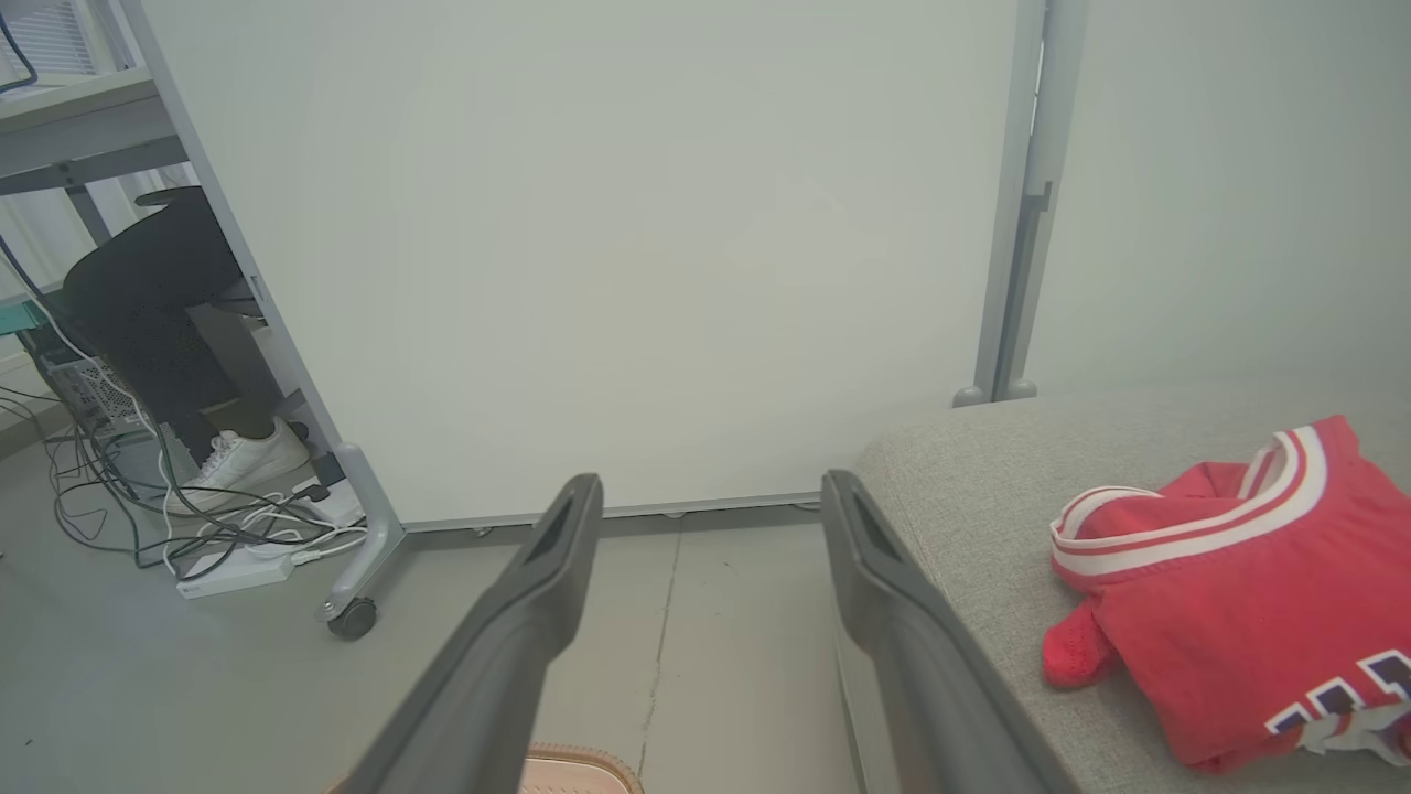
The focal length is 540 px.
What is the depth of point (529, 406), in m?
0.812
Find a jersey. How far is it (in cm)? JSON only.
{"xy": [1241, 566], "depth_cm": 20.3}
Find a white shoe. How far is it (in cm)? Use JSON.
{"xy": [247, 461], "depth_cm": 127.1}
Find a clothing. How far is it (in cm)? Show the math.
Position in the image: (163, 266)
Opposite edges: (123, 231), (218, 402)
Apparent span = √((218 − 123)² + (402 − 231)²) = 196 px
True span ≈ 38.4 cm
Distance = focal length × true span / apparent span = 540 × 38.4 / 196 = 105.8 cm
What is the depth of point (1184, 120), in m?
0.600
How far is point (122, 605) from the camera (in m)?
0.945
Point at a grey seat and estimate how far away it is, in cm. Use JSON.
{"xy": [972, 475], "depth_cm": 40.7}
